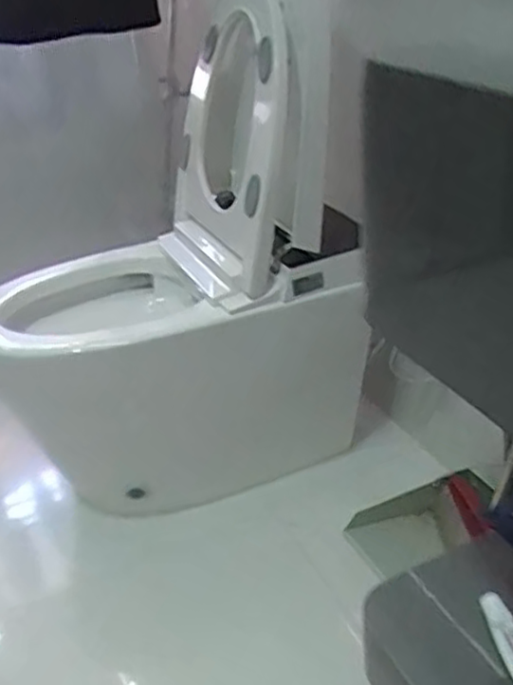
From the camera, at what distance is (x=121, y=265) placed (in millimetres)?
1354

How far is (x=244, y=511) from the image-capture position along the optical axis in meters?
1.225

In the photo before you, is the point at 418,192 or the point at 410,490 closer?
the point at 418,192

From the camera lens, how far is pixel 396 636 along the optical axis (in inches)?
21.16

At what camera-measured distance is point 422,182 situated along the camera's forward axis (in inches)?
13.58

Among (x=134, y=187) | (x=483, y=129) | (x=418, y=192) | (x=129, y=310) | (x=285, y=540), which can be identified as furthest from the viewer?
(x=134, y=187)

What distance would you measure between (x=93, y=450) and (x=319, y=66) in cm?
72.9

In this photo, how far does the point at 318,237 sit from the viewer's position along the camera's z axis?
3.519 feet

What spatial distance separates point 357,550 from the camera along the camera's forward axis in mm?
1168

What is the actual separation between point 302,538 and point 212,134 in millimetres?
766

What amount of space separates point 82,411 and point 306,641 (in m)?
0.549

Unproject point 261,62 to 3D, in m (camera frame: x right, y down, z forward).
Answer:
(0.009, -0.392, 1.006)

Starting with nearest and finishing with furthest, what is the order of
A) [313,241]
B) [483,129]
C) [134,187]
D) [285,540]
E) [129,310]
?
[483,129] → [313,241] → [285,540] → [129,310] → [134,187]

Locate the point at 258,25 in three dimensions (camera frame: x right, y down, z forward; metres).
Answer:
(0.005, -0.448, 1.020)

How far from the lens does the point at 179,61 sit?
183.4 cm

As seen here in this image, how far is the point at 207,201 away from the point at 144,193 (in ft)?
2.789

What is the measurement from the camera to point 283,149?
106.5 centimetres

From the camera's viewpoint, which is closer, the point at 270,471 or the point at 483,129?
the point at 483,129

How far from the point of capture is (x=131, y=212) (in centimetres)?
210.3

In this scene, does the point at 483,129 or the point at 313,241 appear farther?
the point at 313,241

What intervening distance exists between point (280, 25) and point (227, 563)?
867mm

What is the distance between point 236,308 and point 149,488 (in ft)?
1.258

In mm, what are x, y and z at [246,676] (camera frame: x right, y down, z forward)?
(-19, 580, 1174)
